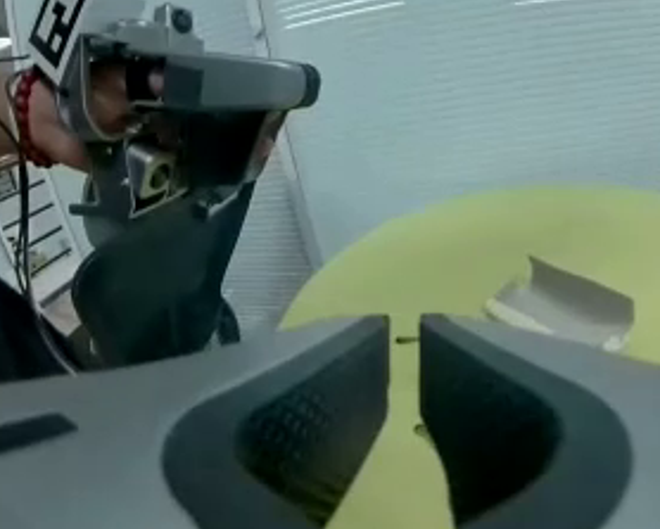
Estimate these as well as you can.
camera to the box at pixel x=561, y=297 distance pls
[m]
The box at pixel x=561, y=297 sits about 0.422 m away.
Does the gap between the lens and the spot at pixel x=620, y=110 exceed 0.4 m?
Yes.
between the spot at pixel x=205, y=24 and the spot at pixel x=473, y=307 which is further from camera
I think the spot at pixel x=205, y=24.
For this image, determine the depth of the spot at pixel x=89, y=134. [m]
It's 0.194 m away.
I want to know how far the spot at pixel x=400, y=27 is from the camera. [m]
Estimated at 0.664 m.
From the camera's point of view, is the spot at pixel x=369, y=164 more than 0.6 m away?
Yes.
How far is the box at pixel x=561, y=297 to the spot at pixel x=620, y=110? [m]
Roughly 0.590 m.
